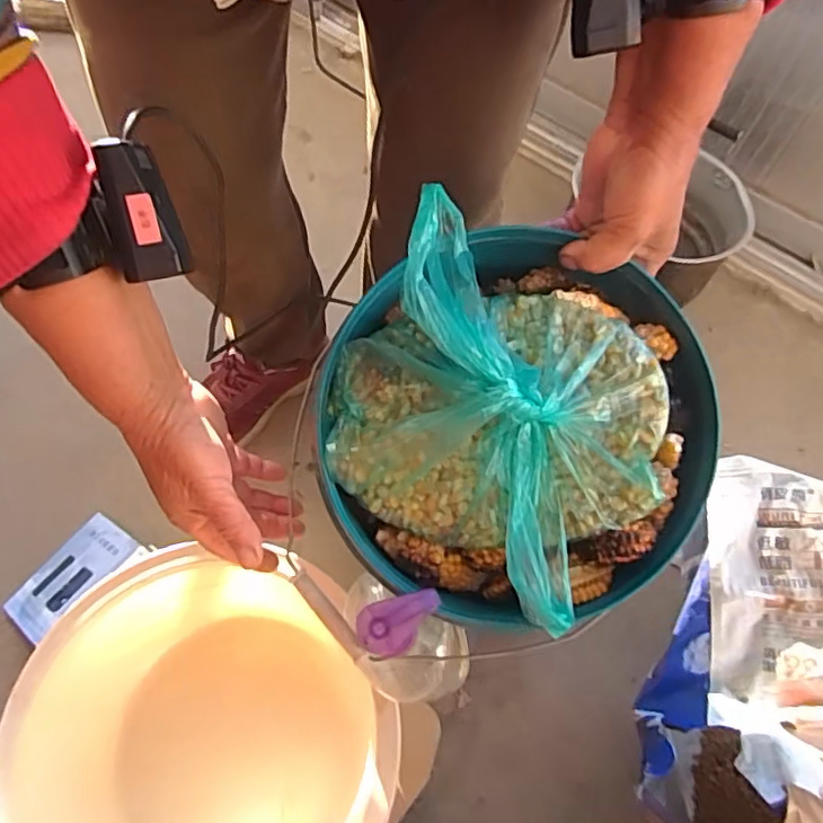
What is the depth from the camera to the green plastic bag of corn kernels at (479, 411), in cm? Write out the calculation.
Edges: (374, 330), (642, 520)
Actual size across the line of sight ~ 19.9 cm
Size in the image = sqrt((642 - 374)**2 + (520 - 330)**2) = 329 px
Focal length ~ 650 px
Distance from the camera = focal length * actual size / size in the image = 650 * 19.9 / 329 = 39.3 cm
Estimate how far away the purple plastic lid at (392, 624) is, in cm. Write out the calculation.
Edges: (357, 613), (435, 613)
Actual size across the line of sight ~ 4.7 cm
Size in the image = 435 - 357 = 78 px
Distance from the camera = focal length * actual size / size in the image = 650 * 4.7 / 78 = 39.2 cm
